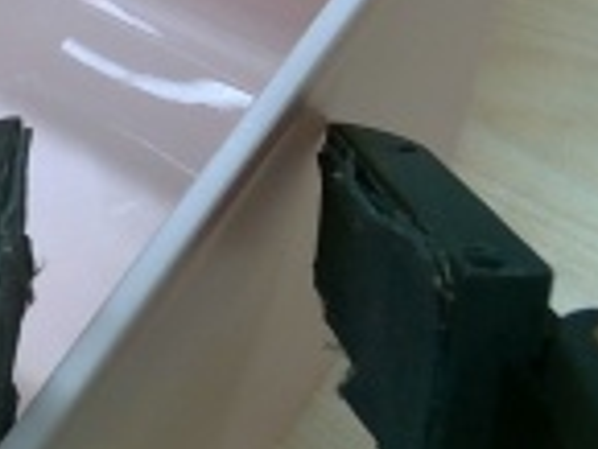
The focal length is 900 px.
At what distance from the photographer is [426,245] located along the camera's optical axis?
0.078 metres

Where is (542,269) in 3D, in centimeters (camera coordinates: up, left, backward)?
(-0.3, -1.8, -7.5)

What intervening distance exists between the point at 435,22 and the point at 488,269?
0.169 feet

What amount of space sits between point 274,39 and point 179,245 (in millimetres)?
174

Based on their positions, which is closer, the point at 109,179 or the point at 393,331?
the point at 393,331

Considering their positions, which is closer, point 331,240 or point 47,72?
point 331,240

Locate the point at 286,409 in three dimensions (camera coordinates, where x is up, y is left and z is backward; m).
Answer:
(-0.036, 0.003, -0.184)

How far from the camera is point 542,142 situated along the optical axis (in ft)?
0.757

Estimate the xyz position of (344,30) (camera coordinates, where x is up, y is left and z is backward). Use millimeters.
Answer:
(18, -4, -83)

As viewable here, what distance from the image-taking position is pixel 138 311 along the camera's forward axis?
72 mm

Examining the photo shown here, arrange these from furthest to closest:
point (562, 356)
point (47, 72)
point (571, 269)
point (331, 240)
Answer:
point (47, 72), point (571, 269), point (331, 240), point (562, 356)

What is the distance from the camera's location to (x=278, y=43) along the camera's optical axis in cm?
24.0

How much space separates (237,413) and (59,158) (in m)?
0.117

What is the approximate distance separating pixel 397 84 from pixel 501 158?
4.60 inches

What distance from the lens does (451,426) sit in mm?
78

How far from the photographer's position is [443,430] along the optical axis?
7.9 centimetres

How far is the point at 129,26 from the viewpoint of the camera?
0.248 meters

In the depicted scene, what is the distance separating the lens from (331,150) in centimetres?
9.4

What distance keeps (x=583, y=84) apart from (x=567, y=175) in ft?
0.089

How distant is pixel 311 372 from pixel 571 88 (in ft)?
0.338

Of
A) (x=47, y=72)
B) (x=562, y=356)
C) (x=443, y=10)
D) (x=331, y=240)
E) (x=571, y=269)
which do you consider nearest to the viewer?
(x=562, y=356)

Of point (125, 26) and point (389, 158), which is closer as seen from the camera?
point (389, 158)

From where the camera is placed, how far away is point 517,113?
0.769 ft
